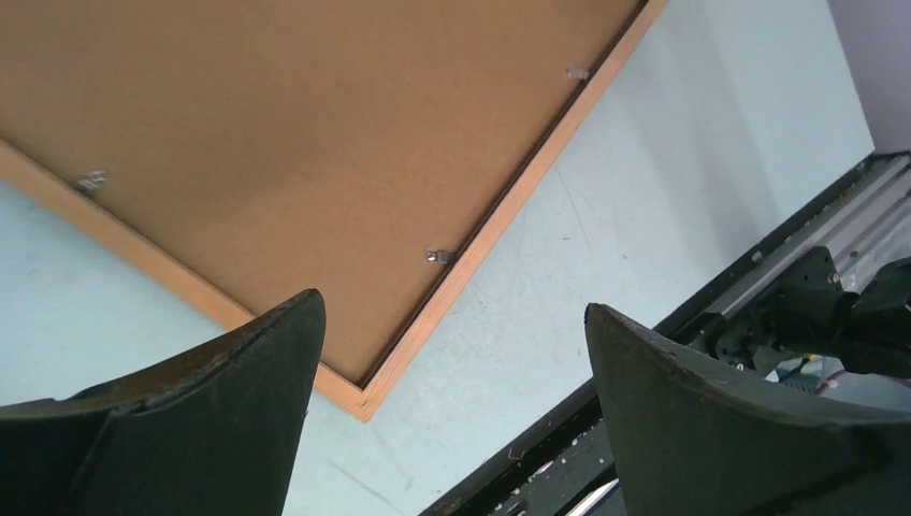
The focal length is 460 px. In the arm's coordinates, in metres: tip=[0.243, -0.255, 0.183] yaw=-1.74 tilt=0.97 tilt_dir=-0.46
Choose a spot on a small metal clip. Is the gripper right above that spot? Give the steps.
Small metal clip: at (437, 257)
Where the gripper would land: (358, 296)
Offset right in the picture ≈ 0.055 m
Offset up in the picture ≈ 0.026 m
Picture right, in the arm's axes = (cos(yaw), sin(yaw)) = (cos(-1.74), sin(-1.74)) = (-0.168, -0.986)
Picture up, in the arm's axes = (-sin(yaw), cos(yaw)) = (0.986, -0.168)
Move = offset right * picture right + offset up * picture up = 0.055 * (-0.168, -0.986) + 0.026 * (0.986, -0.168) = (0.016, -0.059) m
New position = tip + move = (0.243, -0.255) + (0.016, -0.059) = (0.259, -0.314) m
Length of the move = sqrt(0.016^2 + (-0.059)^2) = 0.061 m
Lined up (within 0.02 m)? 0.061 >= 0.02, so no
